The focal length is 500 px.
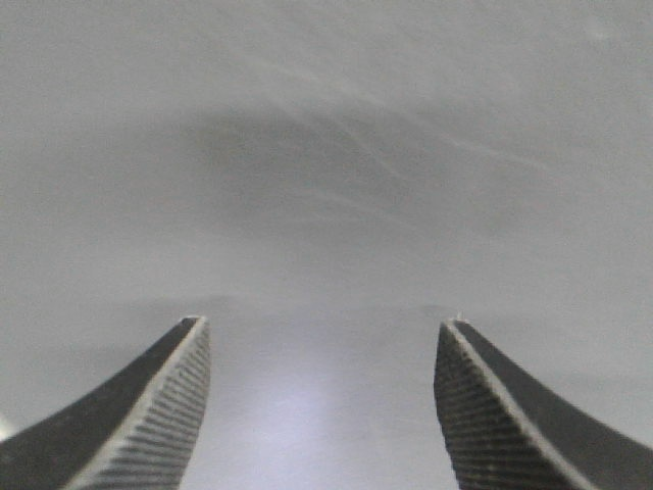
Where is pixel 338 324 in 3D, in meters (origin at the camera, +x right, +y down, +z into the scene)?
(0.003, 0.030, 0.157)

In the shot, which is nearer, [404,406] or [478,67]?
[478,67]

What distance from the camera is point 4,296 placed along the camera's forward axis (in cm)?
16.5

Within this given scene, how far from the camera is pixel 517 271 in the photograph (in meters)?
0.141

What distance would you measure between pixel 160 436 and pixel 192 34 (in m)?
0.084

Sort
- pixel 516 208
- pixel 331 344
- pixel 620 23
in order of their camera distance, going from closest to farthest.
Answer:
pixel 620 23 < pixel 516 208 < pixel 331 344

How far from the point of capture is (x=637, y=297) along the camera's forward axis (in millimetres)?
143

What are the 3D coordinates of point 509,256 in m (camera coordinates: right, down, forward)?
(0.050, 0.008, 0.139)

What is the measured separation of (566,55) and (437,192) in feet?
0.137

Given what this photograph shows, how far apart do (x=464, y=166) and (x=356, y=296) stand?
50mm

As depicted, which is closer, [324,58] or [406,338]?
[324,58]

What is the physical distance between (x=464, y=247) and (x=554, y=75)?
48 millimetres

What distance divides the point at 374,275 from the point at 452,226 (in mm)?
26

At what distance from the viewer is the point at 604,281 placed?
0.141 metres

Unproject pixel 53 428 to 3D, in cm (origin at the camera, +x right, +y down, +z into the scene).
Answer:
(-3.8, 2.8, 7.1)

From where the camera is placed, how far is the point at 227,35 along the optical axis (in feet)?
0.374

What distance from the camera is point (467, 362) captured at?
98 millimetres

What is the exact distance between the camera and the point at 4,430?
19.5cm

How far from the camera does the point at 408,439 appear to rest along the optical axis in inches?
7.25

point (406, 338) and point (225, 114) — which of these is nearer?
point (225, 114)

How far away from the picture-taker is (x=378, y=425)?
0.181 metres

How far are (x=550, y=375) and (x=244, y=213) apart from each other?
0.113m

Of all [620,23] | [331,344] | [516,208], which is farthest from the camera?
[331,344]
